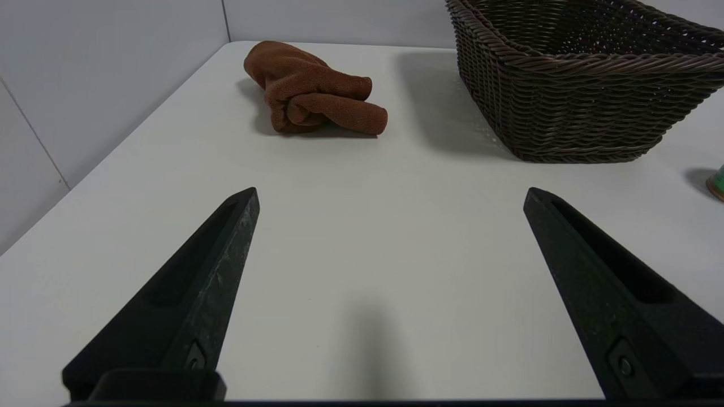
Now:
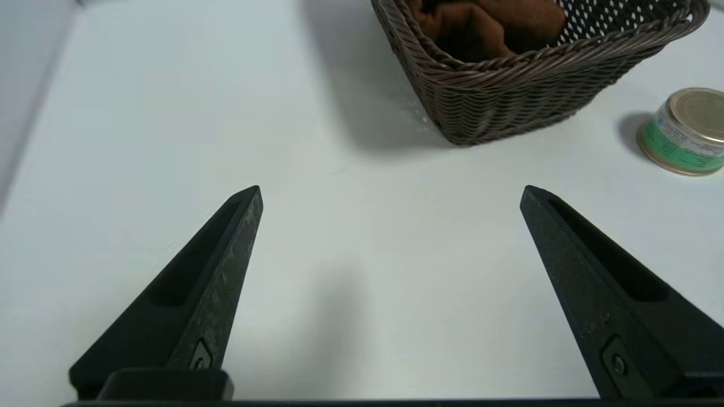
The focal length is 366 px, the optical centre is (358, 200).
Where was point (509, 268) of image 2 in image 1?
hidden
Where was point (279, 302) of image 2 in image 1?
[336, 232]
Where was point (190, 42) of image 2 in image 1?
hidden
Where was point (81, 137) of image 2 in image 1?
[201, 103]
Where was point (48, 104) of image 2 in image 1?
[184, 83]
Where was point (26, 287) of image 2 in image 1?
[124, 179]
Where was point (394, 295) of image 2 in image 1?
[449, 250]
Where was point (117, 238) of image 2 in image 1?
[208, 164]
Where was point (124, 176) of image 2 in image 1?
[227, 129]
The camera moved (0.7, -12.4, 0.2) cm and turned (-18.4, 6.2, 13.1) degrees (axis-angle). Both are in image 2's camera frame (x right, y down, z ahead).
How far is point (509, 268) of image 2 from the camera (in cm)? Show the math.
Match in image 1: hidden, so can't triangulate
Estimated depth ~ 25.6 cm
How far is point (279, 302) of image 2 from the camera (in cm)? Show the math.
Match in image 1: (336, 232)
Lens distortion: small
With the camera's turn undone = (336, 232) rotated by (18.4, -6.2, -13.1) degrees = (289, 122)
Parallax in y = 122 - 302 = -180 px
Pixels from centre = 122 - 200 = -78 px
Depth = (focal length * move down - pixels from centre * move ahead) / parallax = (366 * (-12.4) - (-78) * 0.2) / (-180) = (-4538.4 - (-15.6)) / (-180) = -4522.8 / (-180) = 25.1 cm
